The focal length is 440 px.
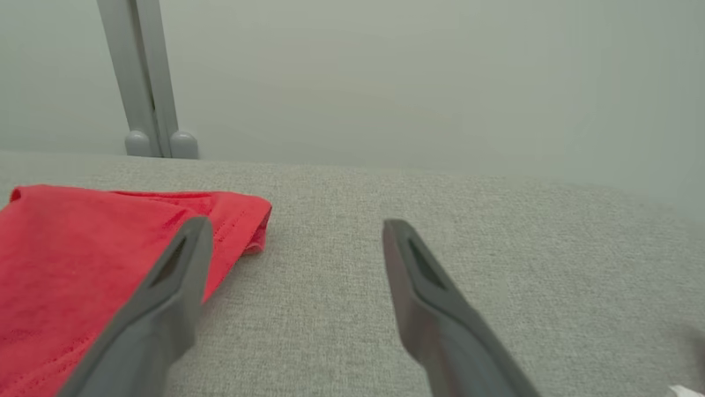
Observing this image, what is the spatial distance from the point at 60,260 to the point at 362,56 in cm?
49.3

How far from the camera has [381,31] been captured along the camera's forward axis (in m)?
0.564

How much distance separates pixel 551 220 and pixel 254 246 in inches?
8.18

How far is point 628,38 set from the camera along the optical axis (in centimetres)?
59.6

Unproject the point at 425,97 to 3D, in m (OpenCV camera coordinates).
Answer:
(0.099, -0.139, 0.623)

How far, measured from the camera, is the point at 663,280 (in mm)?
288

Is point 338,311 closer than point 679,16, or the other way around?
point 338,311

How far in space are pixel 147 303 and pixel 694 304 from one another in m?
0.307

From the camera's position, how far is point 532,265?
28.0cm

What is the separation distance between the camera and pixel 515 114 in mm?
648

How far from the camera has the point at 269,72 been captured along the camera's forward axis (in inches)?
22.91

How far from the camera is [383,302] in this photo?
0.774 feet

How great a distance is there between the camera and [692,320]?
0.860 feet

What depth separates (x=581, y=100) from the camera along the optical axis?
2.106 feet

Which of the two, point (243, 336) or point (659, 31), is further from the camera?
point (659, 31)

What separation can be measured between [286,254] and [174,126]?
17.82 inches

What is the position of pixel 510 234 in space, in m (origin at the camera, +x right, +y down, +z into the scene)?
(0.102, 0.023, 0.304)

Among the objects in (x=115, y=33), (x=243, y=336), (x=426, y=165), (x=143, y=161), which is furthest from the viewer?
(x=426, y=165)

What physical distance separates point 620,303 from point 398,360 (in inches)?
5.45

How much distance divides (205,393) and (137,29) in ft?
1.718

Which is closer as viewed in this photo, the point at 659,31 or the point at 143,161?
the point at 143,161

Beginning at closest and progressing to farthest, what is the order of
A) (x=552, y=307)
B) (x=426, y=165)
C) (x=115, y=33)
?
(x=552, y=307), (x=115, y=33), (x=426, y=165)

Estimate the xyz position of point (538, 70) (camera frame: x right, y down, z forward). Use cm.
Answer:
(24.3, -16.9, 61.2)
